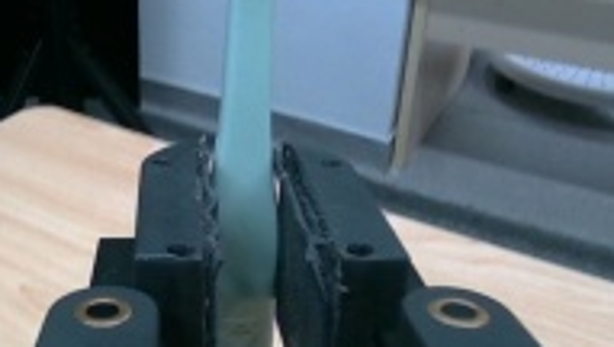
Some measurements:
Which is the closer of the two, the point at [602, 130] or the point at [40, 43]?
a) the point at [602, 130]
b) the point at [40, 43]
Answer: b
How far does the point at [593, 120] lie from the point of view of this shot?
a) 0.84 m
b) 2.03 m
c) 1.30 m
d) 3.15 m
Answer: b
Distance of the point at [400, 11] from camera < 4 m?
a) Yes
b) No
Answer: a
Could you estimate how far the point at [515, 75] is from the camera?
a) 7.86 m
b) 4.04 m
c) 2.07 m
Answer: c
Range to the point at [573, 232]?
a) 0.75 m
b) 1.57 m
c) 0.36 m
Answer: b
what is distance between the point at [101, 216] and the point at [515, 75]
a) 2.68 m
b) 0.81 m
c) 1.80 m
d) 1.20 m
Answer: c
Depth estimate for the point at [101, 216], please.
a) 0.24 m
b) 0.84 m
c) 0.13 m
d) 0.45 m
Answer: d
